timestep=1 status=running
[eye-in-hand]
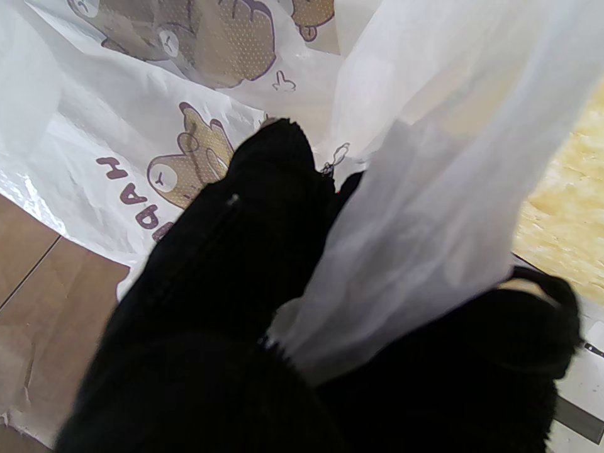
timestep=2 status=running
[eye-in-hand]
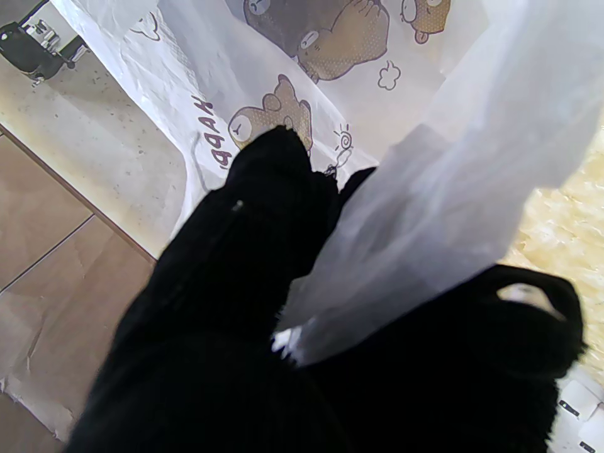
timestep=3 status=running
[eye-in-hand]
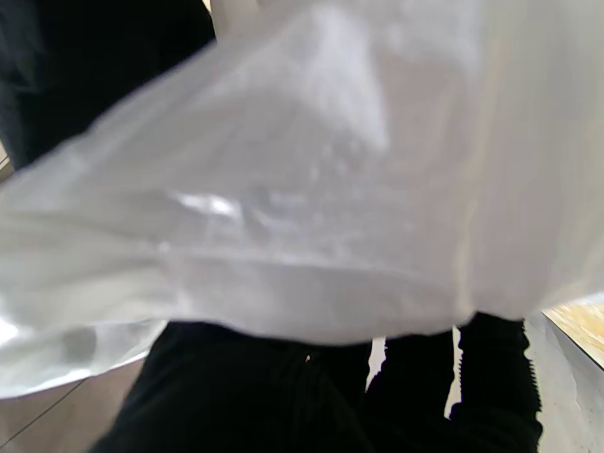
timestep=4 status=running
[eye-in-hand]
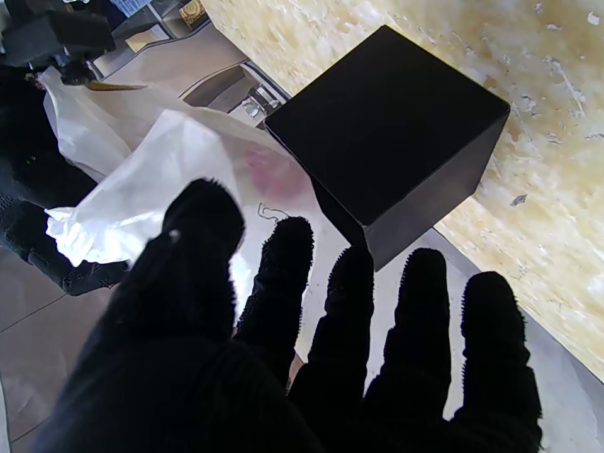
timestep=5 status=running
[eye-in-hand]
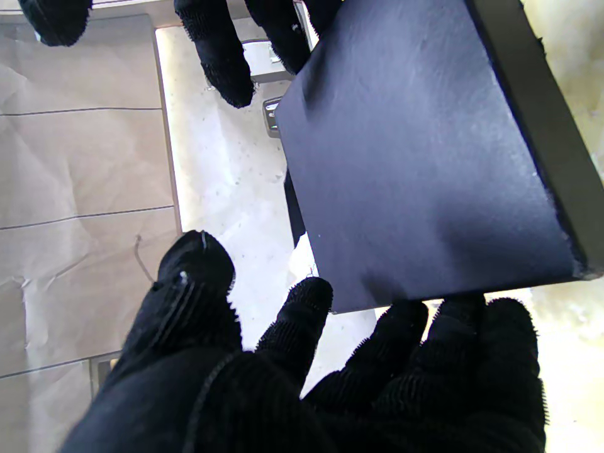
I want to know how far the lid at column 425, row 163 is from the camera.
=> about 13 cm
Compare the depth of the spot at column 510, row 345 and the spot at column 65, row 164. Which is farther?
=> the spot at column 65, row 164
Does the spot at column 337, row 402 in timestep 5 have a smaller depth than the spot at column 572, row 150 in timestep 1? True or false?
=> true
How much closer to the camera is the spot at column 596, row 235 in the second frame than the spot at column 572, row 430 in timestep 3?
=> 17 cm
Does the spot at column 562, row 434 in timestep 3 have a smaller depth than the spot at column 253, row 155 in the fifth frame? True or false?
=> true
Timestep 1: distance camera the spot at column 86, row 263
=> about 48 cm
